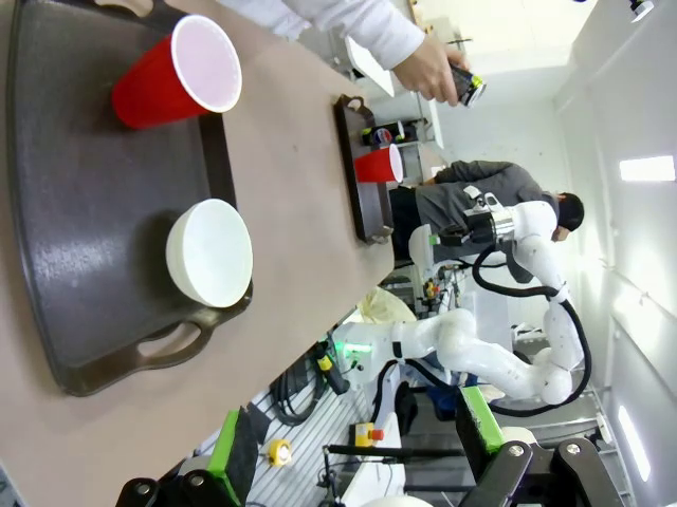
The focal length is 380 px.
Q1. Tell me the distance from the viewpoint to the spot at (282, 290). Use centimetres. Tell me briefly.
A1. The range from the camera to the spot at (282, 290) is 61.2 cm.

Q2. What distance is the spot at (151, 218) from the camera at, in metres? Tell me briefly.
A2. The spot at (151, 218) appears at a camera distance of 0.371 m.

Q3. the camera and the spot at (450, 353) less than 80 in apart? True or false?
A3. True

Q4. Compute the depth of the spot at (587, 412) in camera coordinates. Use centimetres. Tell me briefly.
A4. Seen from the camera, the spot at (587, 412) lies at a depth of 358.1 cm.

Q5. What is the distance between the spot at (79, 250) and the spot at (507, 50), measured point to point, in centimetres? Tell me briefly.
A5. Between the spot at (79, 250) and the spot at (507, 50), the distance is 457.8 cm.

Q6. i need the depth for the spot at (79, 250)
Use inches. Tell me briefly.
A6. In camera coordinates, the spot at (79, 250) has a depth of 11.2 in.

